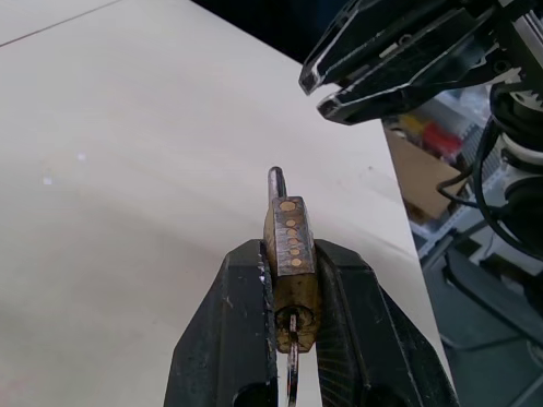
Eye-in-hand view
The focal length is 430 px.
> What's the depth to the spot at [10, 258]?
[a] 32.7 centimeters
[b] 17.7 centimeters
b
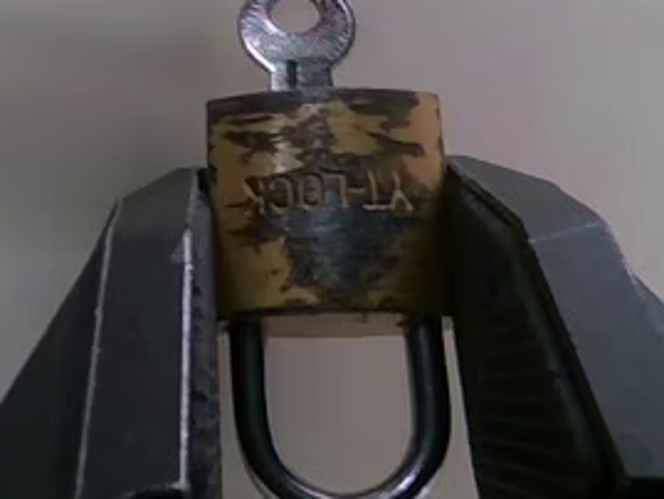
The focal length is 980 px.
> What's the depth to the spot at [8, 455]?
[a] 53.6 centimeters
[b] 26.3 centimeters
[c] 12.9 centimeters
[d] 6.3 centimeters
d
